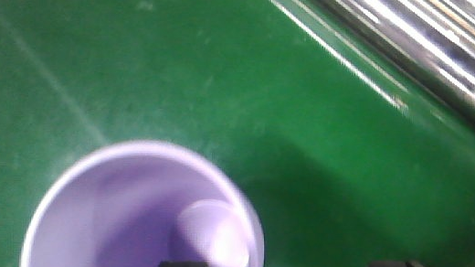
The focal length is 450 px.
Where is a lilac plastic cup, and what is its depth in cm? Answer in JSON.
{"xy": [141, 203], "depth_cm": 19.6}
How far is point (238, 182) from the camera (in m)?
0.246
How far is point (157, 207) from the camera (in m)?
0.211
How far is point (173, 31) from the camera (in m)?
0.258
